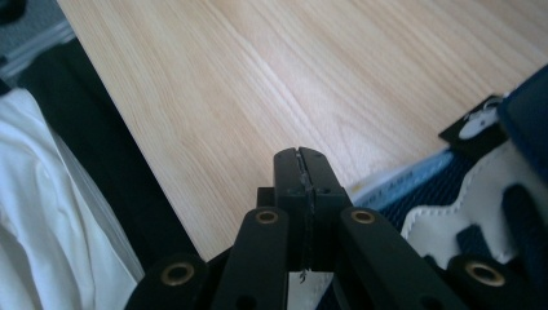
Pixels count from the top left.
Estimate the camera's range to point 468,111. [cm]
14.6 cm
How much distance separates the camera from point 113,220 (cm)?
21.9 cm
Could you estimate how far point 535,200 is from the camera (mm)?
110 mm
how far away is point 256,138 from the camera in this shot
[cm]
15.5 cm
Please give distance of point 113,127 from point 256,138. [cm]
16.0 cm
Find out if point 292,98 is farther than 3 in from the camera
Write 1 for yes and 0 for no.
1
